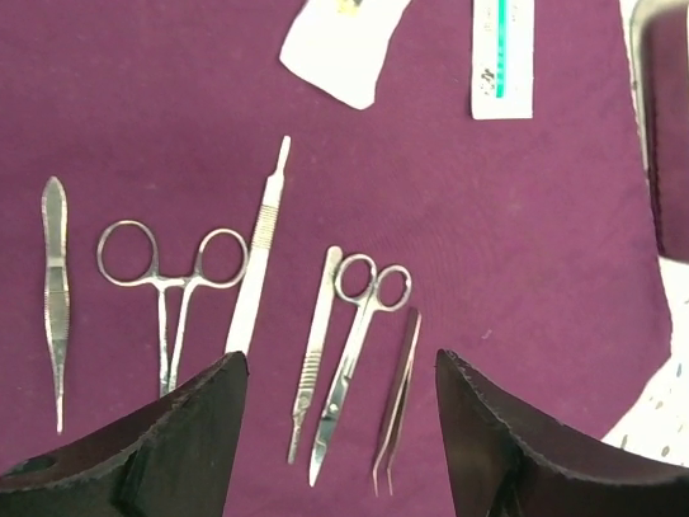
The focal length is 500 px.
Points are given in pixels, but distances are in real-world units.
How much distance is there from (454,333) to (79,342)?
0.21 m

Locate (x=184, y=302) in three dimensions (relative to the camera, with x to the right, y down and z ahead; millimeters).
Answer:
(-73, 21, 230)

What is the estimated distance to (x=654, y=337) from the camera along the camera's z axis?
0.45 metres

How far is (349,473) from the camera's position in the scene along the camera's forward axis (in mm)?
300

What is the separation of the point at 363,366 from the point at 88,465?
225 millimetres

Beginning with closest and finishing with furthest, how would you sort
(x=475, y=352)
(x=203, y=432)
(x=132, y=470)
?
(x=132, y=470) → (x=203, y=432) → (x=475, y=352)

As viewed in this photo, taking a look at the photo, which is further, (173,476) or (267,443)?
(267,443)

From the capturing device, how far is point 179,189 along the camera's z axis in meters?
0.22

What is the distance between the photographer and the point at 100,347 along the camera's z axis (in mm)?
217

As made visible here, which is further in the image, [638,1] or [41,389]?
[638,1]

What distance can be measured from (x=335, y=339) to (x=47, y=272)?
0.464ft

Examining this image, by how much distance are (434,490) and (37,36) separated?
339 millimetres

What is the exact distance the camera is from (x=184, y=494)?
0.312 feet

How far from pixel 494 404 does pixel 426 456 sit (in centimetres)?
25.7

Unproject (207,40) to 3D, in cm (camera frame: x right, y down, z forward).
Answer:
(-5.8, -9.2, 21.4)

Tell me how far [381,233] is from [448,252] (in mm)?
52

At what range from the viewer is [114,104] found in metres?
0.20

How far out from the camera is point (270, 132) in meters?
0.23

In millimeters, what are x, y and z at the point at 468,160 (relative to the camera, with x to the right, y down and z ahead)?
(75, -58, 295)

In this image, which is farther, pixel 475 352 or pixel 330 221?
pixel 475 352

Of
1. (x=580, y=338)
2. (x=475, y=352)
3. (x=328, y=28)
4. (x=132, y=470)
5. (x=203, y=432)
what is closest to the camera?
(x=132, y=470)

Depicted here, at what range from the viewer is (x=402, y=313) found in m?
0.30

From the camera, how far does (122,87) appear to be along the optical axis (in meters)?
0.20
